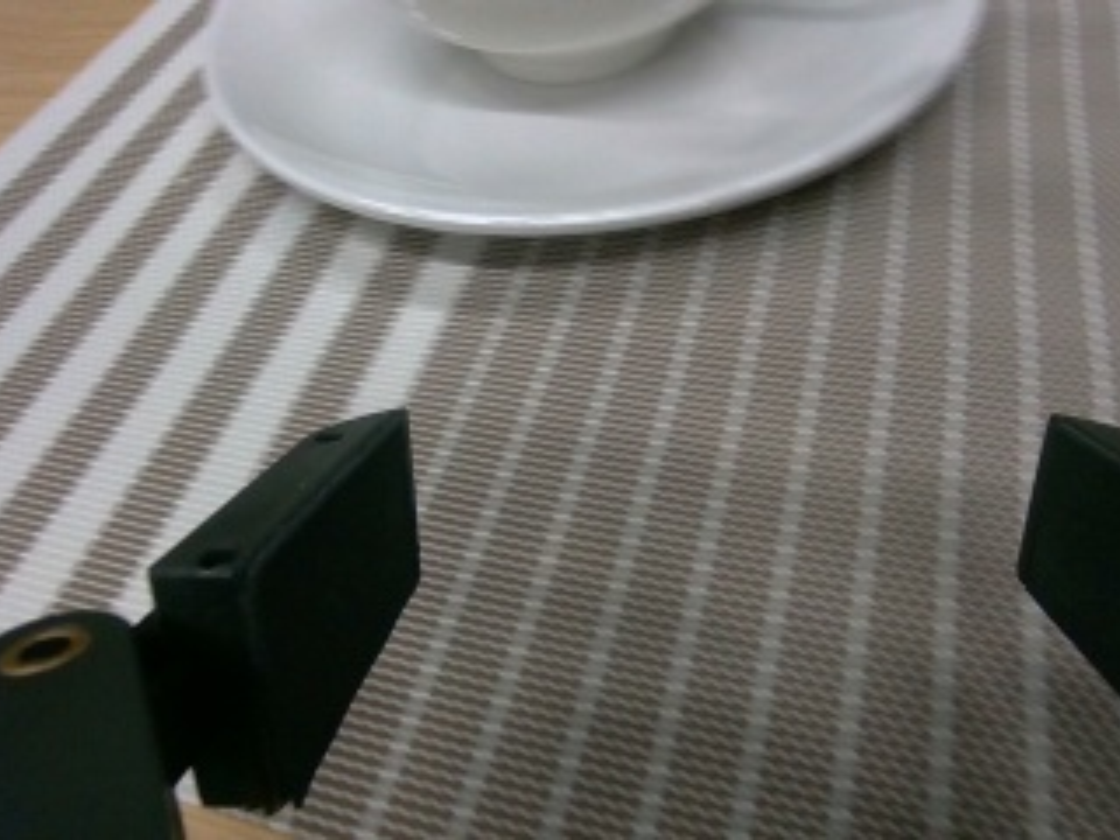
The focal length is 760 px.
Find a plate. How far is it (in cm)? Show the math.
Position in the image: (600, 159)
Edges: (222, 117), (908, 117)
Size in the image = 908 - 222 = 686 px
Physical size ~ 15.5 cm
Depth = focal length * physical size / size in the image = 760 * 15.5 / 686 = 17.2 cm
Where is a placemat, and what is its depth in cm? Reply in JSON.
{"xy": [743, 505], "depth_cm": 13.0}
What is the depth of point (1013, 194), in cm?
16.6
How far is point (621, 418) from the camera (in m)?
0.14
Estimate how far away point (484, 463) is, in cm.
13.9
